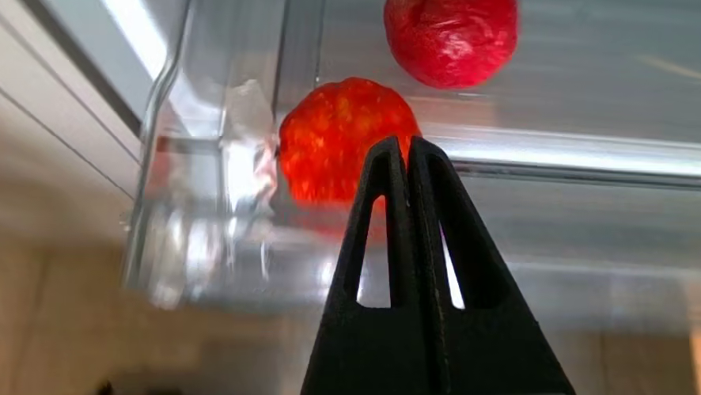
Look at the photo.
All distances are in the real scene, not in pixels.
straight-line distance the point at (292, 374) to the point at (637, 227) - 32.0 inches
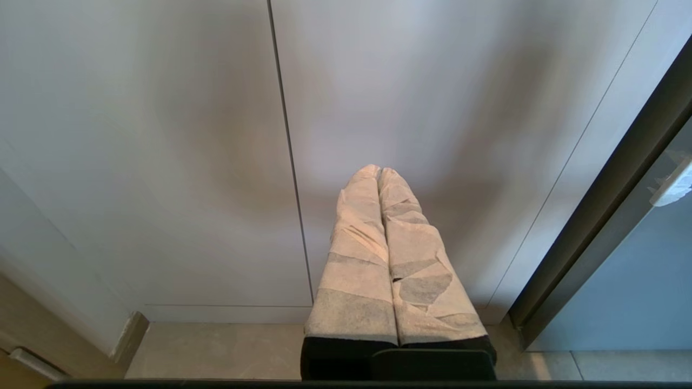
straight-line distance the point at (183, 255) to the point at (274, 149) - 14.0 inches
